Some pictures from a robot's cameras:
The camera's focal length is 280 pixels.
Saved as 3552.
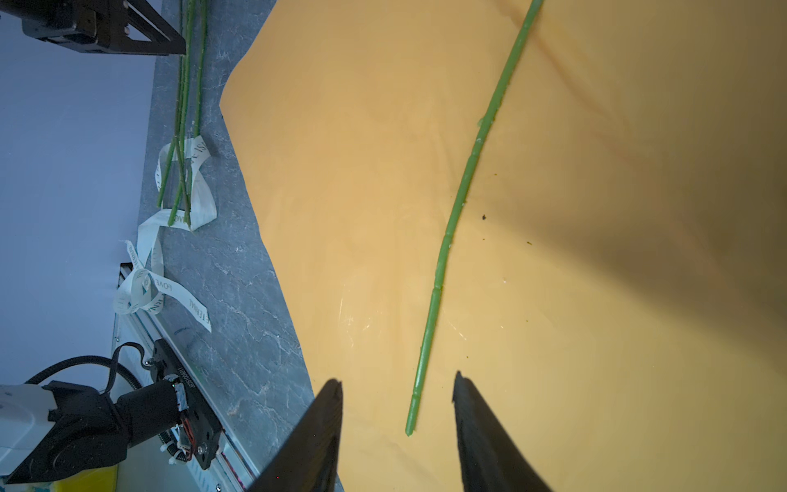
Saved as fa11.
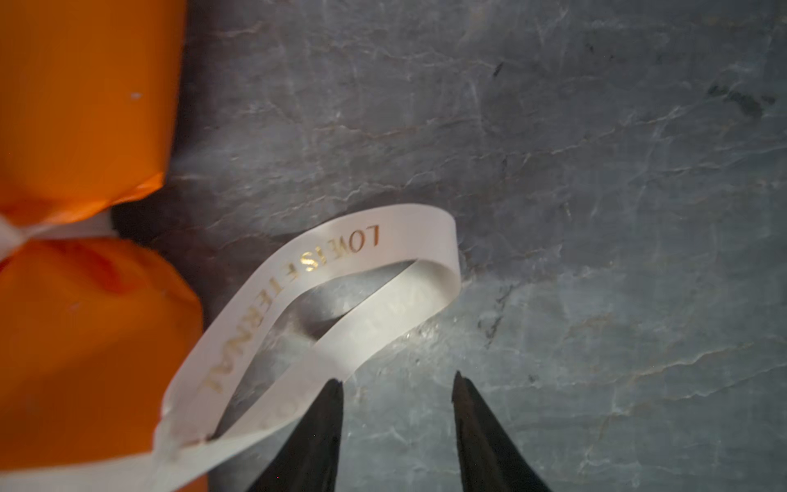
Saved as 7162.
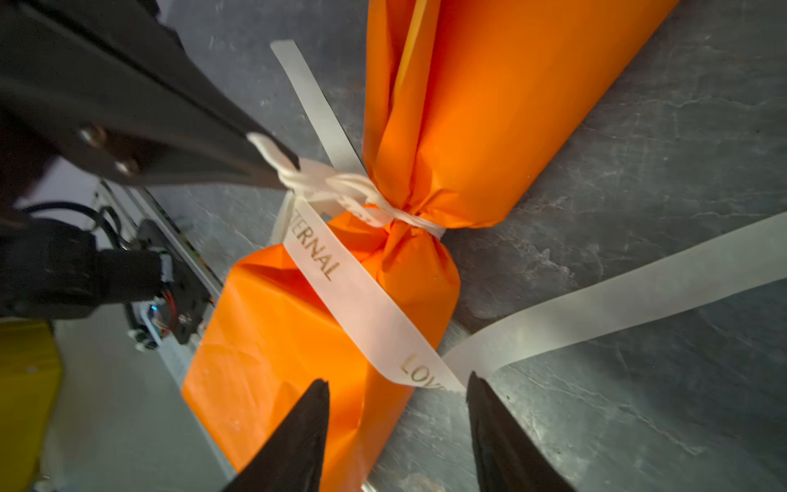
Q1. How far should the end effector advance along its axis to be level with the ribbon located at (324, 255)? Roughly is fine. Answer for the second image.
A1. 5 cm

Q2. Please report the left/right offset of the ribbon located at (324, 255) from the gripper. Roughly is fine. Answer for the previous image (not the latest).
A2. 3 cm to the left

